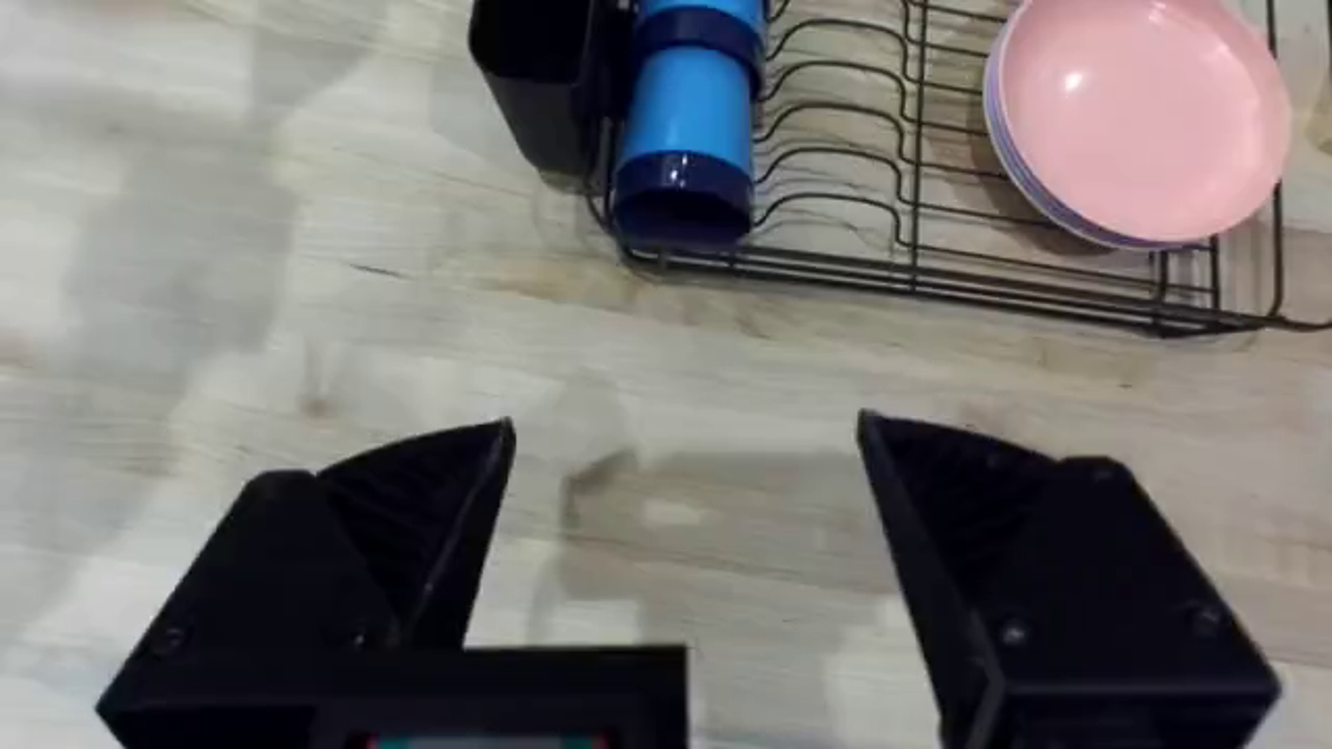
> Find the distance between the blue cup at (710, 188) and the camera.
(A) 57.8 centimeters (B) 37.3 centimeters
(B)
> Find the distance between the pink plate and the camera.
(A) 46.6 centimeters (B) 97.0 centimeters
(A)
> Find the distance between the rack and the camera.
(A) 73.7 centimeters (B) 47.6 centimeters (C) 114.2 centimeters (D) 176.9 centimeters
(B)
